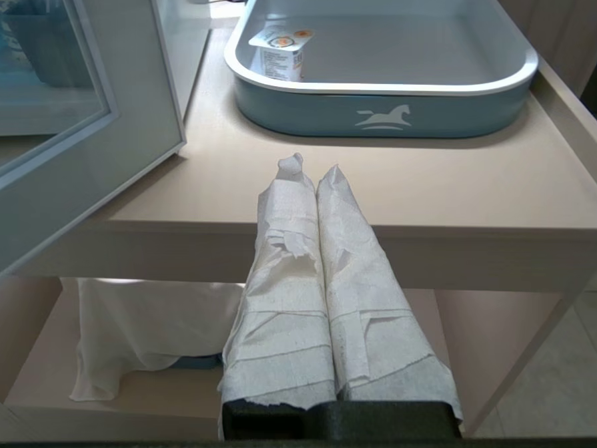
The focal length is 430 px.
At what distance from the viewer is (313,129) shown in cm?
46.6

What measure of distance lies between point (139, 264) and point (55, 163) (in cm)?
14.6

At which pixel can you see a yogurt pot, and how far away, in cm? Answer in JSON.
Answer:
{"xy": [279, 53], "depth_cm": 47.9}

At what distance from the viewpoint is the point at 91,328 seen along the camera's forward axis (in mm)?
711

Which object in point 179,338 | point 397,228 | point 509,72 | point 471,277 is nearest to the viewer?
point 397,228

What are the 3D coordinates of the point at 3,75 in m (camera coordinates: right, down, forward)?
(-0.334, -0.168, 0.466)

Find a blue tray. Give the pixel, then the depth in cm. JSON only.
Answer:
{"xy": [382, 108], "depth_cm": 44.4}

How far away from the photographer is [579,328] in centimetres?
132.6

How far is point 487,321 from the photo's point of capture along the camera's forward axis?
2.145ft

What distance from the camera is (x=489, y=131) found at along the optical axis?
18.50 inches

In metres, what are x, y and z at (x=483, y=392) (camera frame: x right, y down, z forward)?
(0.276, 0.252, 0.661)

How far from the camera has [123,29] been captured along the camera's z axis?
33.6cm

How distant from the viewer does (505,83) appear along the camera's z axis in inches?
17.29

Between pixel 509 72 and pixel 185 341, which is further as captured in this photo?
pixel 185 341

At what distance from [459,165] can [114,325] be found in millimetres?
587

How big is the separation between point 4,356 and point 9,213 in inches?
24.61

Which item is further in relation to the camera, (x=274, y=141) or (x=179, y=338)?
(x=179, y=338)

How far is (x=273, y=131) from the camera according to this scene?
0.483 metres

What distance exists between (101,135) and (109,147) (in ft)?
0.046
